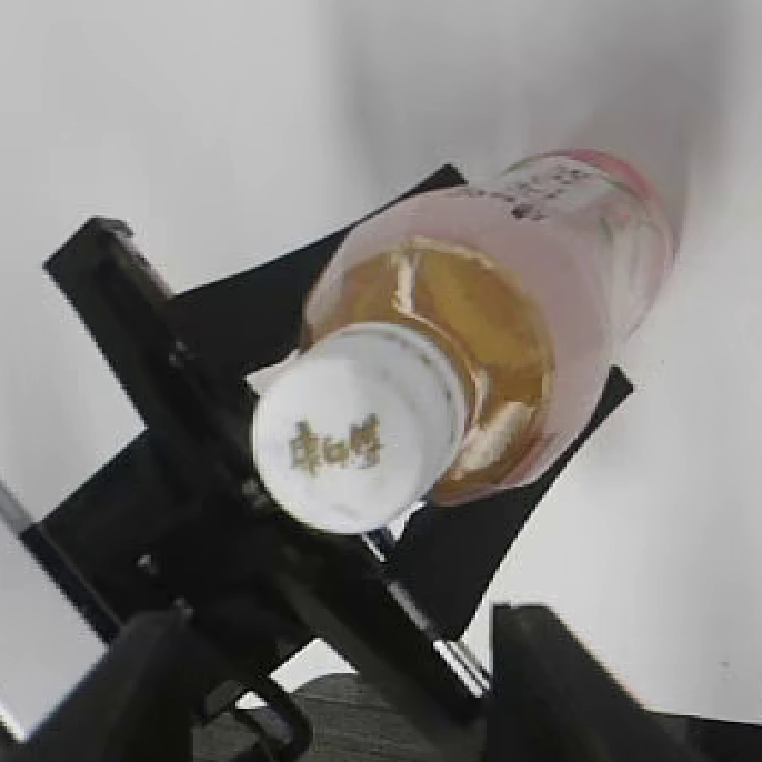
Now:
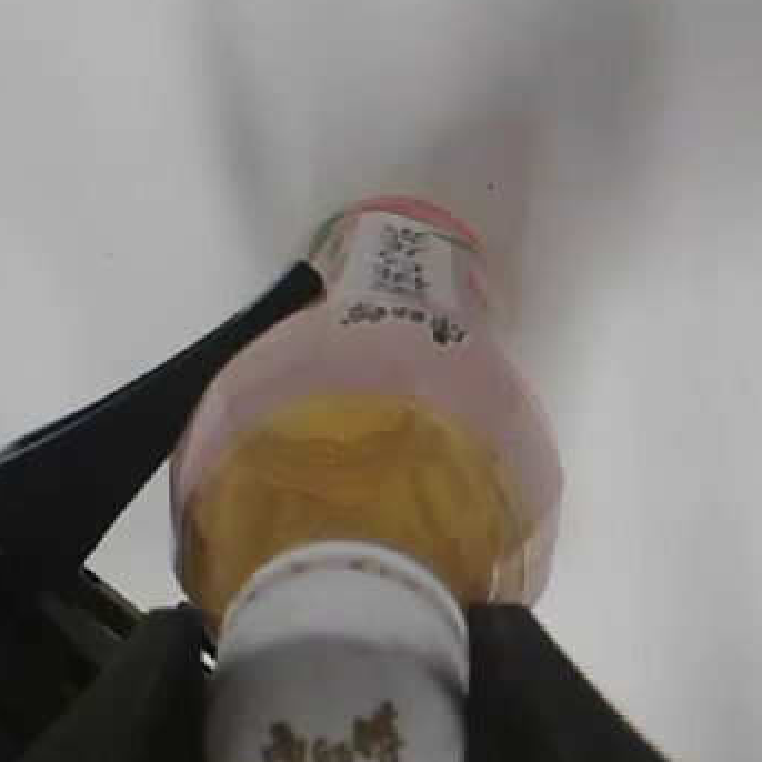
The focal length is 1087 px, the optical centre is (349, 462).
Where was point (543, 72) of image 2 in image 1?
[581, 17]
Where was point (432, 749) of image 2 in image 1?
[401, 453]
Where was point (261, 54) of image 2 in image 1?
out of view
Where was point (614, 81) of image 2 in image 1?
[642, 25]
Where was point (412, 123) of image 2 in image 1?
[466, 61]
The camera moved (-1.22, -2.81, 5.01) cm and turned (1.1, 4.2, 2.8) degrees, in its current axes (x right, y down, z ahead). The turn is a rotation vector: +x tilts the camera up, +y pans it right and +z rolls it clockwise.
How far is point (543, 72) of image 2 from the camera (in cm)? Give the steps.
In image 1: (581, 17)
Lens distortion: small
Without the rotation = (581, 17) rotated by (-1.1, -4.2, -2.8) degrees = (476, 38)
Disparity in x = 476 - 543 = -67 px
Pixels from centre = 476 - 349 = 127 px
Depth = (focal length · move right - pixels from centre · move ahead) / disparity = (1087 · (-1.22) - 127 · 5.01) / (-67) = (-1326.14 - 636.27) / (-67) = -1962.41 / (-67) = 29.3 cm
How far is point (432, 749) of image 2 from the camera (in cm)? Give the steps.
In image 1: (401, 453)
Lens distortion: small
Without the rotation = (401, 453) rotated by (-1.1, -4.2, -2.8) degrees = (321, 473)
Disparity in y = 473 - 749 = -276 px
Pixels from centre = 473 - 462 = 11 px
Depth = (focal length · move down - pixels from centre · move ahead) / disparity = (1087 · (-2.81) - 11 · 5.01) / (-276) = (-3054.47 - 55.11) / (-276) = -3109.58 / (-276) = 11.3 cm
